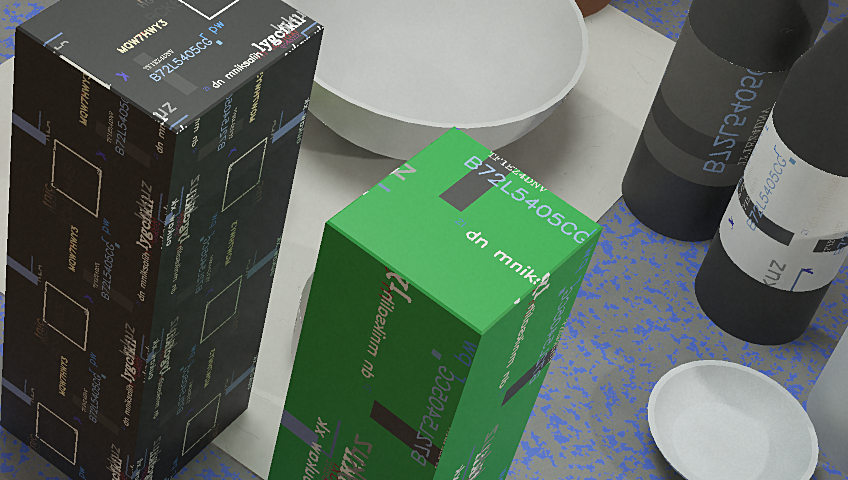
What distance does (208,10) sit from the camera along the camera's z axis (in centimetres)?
59.8

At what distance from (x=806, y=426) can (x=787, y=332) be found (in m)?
0.06

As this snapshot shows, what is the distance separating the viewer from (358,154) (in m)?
0.88

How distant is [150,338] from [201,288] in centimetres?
2.8

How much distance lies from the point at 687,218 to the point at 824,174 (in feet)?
0.38

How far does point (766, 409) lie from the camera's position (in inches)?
31.86

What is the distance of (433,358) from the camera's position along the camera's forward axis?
1.904 feet

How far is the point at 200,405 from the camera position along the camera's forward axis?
70.7 cm

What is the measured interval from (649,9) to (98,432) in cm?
47.2

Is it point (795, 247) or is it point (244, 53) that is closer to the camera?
point (244, 53)

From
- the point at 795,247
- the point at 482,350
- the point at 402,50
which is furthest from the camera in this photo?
the point at 402,50

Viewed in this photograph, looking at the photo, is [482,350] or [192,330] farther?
[192,330]

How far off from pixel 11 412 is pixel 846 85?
0.38 metres

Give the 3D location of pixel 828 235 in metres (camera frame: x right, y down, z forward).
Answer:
(0.184, -0.002, 0.794)

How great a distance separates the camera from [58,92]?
0.58 m

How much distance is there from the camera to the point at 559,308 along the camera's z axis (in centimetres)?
62.0

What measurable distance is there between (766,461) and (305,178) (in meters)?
0.26

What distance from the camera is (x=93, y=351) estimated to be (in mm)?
653

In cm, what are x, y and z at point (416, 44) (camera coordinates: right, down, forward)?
(-0.4, -10.5, 94.1)

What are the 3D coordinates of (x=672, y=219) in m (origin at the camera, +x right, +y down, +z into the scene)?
(0.125, -0.010, 0.877)

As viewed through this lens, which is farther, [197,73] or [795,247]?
[795,247]

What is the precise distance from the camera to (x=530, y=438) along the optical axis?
2.561 feet

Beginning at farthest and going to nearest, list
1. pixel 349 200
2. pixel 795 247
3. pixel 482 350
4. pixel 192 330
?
pixel 349 200, pixel 795 247, pixel 192 330, pixel 482 350
